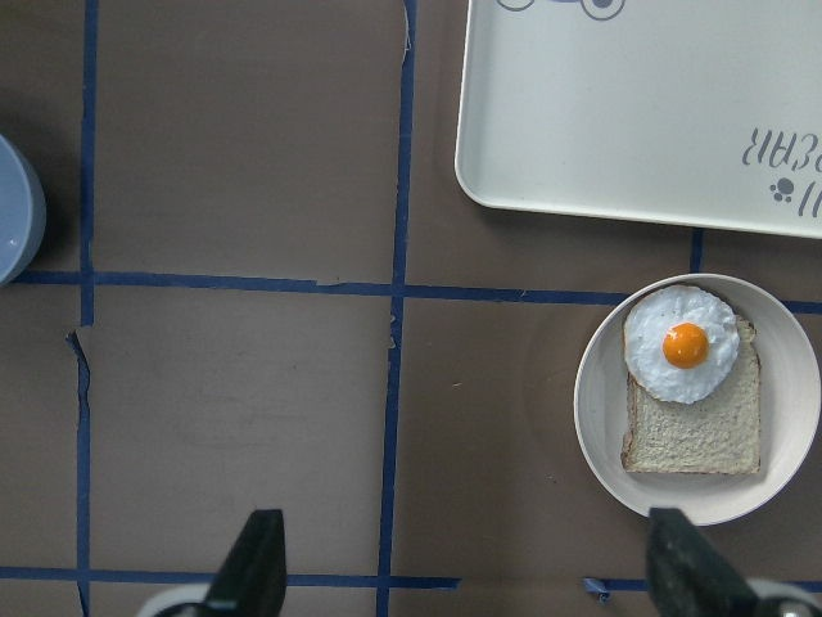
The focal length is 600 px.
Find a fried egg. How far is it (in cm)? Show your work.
Location: (681, 328)
Edges: (681, 286), (681, 401)
Apparent size = 401 − 286 = 115 px
True size ≈ 8.9 cm
Distance = focal length × true size ÷ apparent size = 600 × 8.9 ÷ 115 = 46.4 cm
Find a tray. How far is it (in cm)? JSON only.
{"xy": [660, 109], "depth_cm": 47.2}
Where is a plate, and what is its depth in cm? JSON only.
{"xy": [712, 500], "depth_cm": 47.9}
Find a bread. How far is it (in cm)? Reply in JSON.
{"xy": [709, 436], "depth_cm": 47.1}
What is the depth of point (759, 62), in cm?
47.3
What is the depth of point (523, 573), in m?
0.491
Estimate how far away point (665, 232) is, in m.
0.479
